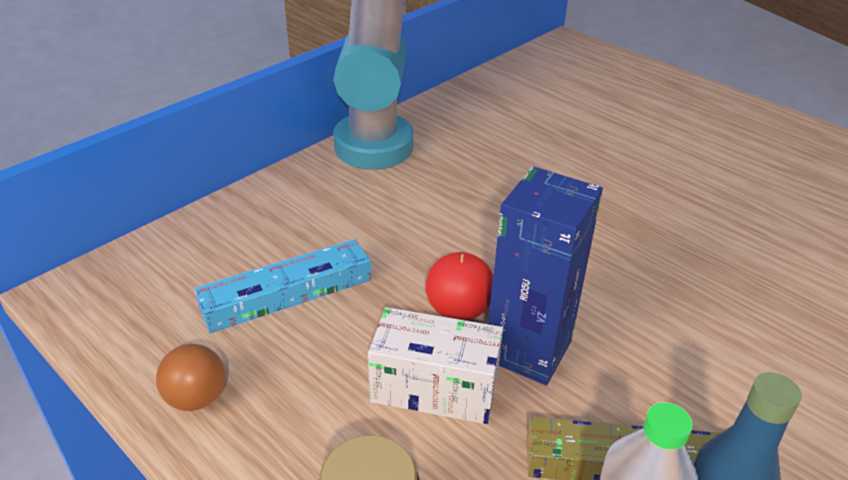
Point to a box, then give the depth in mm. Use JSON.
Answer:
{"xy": [434, 364], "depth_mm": 715}

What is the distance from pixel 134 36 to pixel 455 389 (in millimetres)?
2988

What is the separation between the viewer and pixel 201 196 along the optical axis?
104.5cm

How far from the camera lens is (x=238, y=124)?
1035 mm

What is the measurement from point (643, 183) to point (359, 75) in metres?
0.437

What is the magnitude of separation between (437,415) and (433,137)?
1.766 feet

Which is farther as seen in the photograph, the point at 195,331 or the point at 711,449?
the point at 195,331

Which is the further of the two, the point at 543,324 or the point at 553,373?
the point at 553,373

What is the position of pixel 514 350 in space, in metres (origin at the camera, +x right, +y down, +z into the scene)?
(0.095, 0.116, 0.787)

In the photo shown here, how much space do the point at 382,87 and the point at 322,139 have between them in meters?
0.183

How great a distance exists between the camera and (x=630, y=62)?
4.589ft

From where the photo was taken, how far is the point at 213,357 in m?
0.744

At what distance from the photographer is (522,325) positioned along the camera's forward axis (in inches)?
29.92

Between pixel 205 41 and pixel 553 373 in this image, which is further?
pixel 205 41

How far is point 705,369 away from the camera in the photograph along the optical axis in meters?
0.815

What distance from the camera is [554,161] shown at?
3.713ft

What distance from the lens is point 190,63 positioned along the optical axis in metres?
3.041

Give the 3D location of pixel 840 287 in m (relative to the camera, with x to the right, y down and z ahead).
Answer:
(0.513, 0.058, 0.923)
